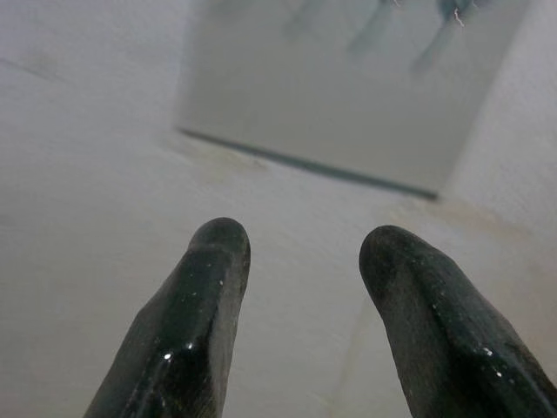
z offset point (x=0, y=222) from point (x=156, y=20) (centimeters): 7.8
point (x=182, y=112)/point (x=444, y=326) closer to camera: point (x=444, y=326)
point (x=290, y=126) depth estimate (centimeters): 34.9
